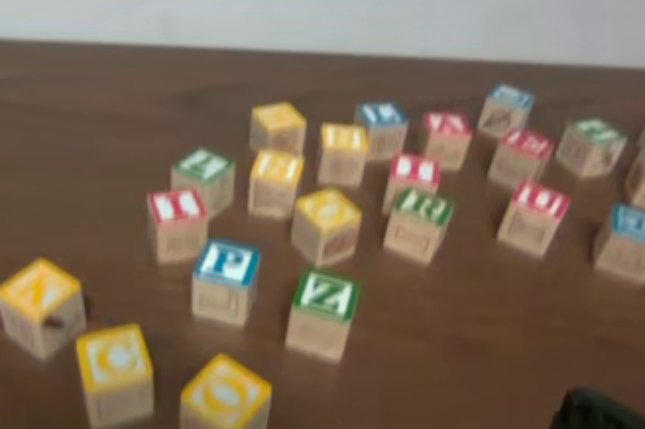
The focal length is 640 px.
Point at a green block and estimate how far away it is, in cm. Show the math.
Location: (327, 296)
Edge pixels: (300, 286), (356, 304)
Apparent span = sqrt((356 - 300)^2 + (304 - 286)^2) = 59 px
Real span: about 2.9 cm
Depth = focal length * real span / apparent span = 640 * 2.9 / 59 = 31.5 cm
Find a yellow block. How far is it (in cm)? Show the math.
Location: (225, 392)
Edge pixels: (196, 373), (255, 413)
Apparent span = sqrt((255 - 196)^2 + (413 - 373)^2) = 71 px
Real span: about 3.0 cm
Depth = focal length * real span / apparent span = 640 * 3.0 / 71 = 27.0 cm
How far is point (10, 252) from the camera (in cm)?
37.5
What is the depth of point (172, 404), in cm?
30.0
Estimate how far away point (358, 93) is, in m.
0.55
